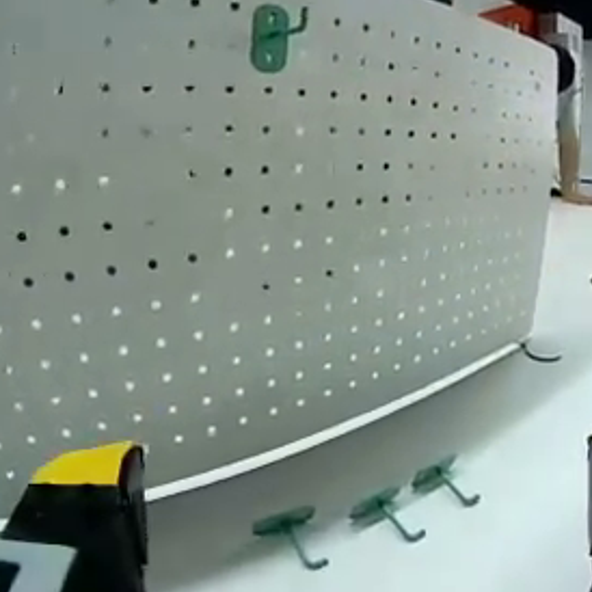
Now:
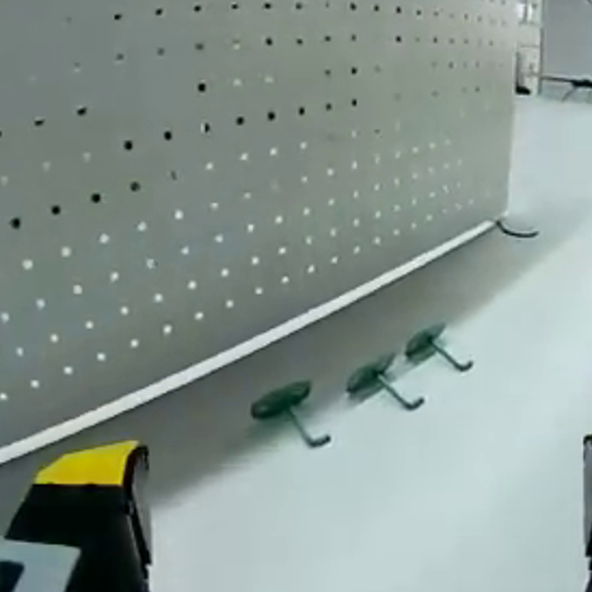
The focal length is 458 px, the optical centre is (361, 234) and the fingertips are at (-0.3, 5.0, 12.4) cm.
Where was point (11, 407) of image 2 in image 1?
[6, 459]
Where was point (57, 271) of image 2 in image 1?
[66, 335]
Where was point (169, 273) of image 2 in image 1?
[180, 355]
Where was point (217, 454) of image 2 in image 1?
[214, 565]
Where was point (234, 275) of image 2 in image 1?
[247, 365]
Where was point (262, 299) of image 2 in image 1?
[274, 392]
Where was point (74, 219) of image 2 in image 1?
[87, 288]
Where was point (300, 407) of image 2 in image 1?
[301, 529]
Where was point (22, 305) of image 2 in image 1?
[27, 362]
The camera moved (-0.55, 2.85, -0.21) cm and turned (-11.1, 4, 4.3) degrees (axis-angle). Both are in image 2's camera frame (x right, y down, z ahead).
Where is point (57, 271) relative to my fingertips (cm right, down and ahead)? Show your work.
Match in image 1: (66, 335)
Lens distortion: too large to triangulate
Estimated depth ≈ 22.7 cm
Right of the camera ≈ -18.0 cm
Down from the camera ≈ 2.2 cm
Offset = (right, down, depth) - fingertips = (-18.0, 2.2, 22.7) - (-0.3, 5.0, 12.4) = (-17.7, -2.8, 10.3) cm
If I closed now, would that point be between the fingertips? no
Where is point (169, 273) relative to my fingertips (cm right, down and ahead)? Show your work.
Match in image 1: (180, 355)
Lens distortion: too large to triangulate
Estimated depth ≈ 28.4 cm
Right of the camera ≈ -12.7 cm
Down from the camera ≈ 2.6 cm
Offset = (right, down, depth) - fingertips = (-12.7, 2.6, 28.4) - (-0.3, 5.0, 12.4) = (-12.4, -2.4, 16.0) cm
If I closed now, would that point be between the fingertips? no
